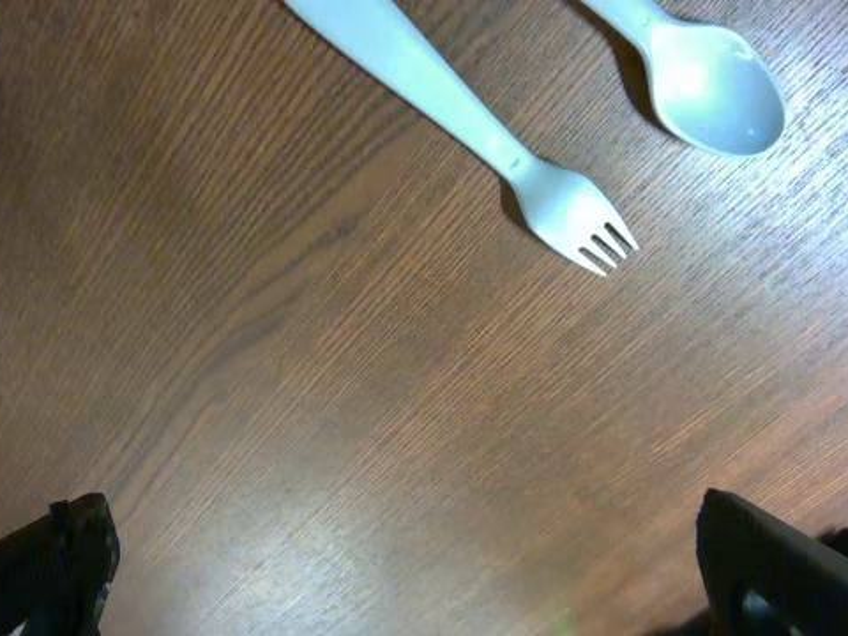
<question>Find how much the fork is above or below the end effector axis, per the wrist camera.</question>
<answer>Up: 3.1 inches.</answer>
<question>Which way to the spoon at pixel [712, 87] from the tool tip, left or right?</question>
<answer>Right.</answer>
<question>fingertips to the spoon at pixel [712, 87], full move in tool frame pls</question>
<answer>Right: 4.1 inches; up: 2.4 inches; forward: 5.1 inches.</answer>
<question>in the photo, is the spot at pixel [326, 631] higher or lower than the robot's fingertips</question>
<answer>Lower.</answer>
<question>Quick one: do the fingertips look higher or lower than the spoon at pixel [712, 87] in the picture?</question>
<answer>Lower.</answer>
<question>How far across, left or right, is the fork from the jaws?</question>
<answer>Left: 0.3 inches.</answer>
